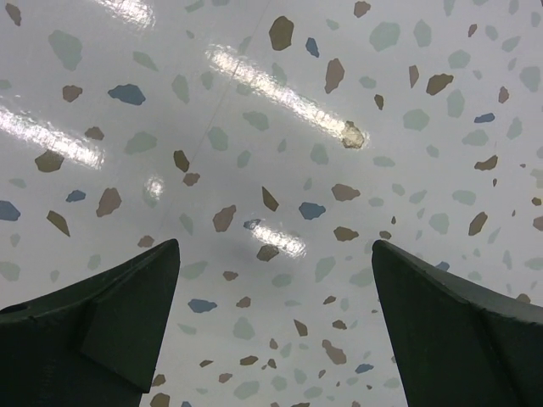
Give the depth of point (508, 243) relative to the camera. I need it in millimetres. I'd say 271 mm.
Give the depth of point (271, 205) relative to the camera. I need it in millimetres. I'd say 226 mm.
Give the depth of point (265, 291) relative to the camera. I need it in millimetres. I'd say 243 mm.
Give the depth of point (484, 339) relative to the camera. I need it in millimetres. I'd say 69 mm.
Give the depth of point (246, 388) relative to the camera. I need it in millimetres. I'd say 264 mm.
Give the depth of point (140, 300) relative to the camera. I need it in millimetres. I'd say 106 mm.
